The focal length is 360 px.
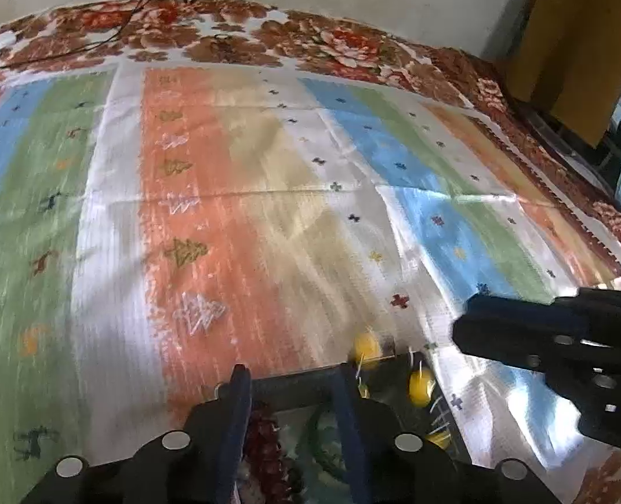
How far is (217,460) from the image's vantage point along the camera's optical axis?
2.69 inches

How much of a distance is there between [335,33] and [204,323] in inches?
37.47

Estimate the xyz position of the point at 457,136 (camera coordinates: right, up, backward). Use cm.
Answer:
(34.5, 27.8, -76.1)

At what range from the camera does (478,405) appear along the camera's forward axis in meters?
0.28

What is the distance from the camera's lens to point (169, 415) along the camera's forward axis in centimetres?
21.1

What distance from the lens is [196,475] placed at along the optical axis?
0.208ft

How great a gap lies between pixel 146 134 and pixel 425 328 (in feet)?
1.38

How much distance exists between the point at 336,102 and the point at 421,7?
743 millimetres

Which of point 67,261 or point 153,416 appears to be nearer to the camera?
point 153,416

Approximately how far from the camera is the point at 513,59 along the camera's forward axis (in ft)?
3.26

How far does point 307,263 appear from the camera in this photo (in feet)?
1.15

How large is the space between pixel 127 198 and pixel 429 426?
1.152 ft

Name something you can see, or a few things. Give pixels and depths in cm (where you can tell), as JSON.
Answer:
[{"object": "striped bedspread", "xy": [124, 232], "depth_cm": 30.9}, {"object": "green bangle", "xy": [324, 443]}, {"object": "shallow rectangular metal box", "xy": [286, 388], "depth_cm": 20.4}, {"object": "dark red bead bracelet", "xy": [272, 463]}]

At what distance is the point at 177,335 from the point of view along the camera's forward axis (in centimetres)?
25.6

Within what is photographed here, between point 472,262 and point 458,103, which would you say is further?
point 458,103

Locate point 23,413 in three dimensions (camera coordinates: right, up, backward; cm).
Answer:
(-19.9, -10.7, -16.8)

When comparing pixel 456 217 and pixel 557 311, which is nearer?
pixel 557 311

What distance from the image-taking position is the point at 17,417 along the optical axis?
0.537 ft
